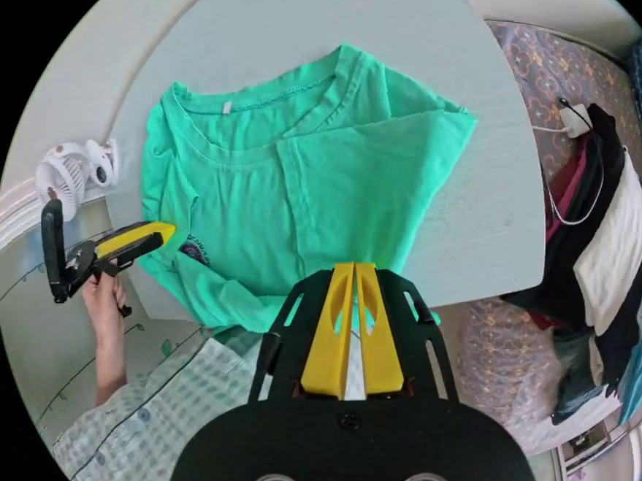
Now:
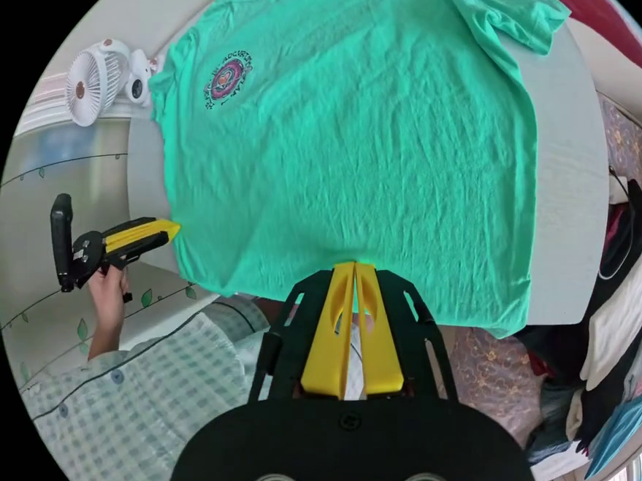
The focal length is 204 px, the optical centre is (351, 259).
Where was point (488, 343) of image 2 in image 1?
[484, 310]
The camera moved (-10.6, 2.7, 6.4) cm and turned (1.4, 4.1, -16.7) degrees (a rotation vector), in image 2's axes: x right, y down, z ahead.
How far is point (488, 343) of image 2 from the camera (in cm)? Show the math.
Match in image 1: (484, 310)
Lens distortion: too large to triangulate
Depth by eye ≈ 51.3 cm
